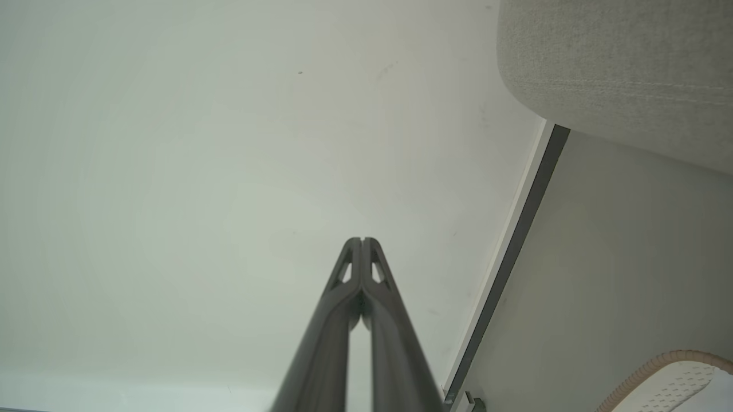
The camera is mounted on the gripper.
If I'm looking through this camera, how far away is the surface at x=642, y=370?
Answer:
Around 12.2in.
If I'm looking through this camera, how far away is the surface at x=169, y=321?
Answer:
Around 32.2in.
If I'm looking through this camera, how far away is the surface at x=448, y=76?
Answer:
Around 21.7in.
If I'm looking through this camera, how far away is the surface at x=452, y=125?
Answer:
Around 23.5in.
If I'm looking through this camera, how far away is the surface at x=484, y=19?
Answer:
Around 20.0in.
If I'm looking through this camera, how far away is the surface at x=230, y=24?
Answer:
Around 19.4in.
